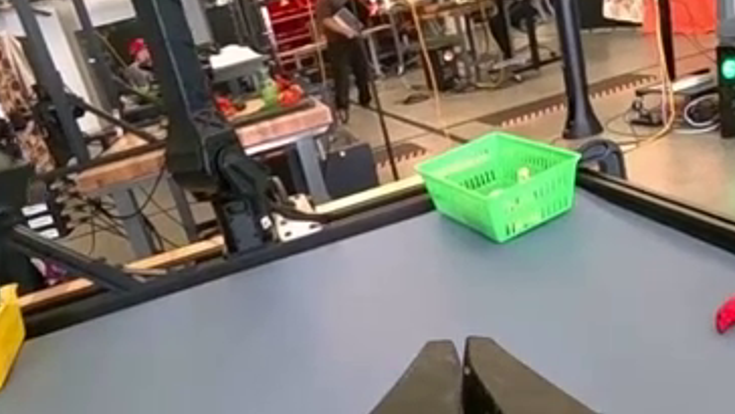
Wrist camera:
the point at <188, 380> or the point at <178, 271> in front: The point at <188, 380>
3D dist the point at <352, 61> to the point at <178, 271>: 3529 millimeters
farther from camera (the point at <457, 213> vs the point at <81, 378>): The point at <457, 213>
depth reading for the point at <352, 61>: 4193 millimeters
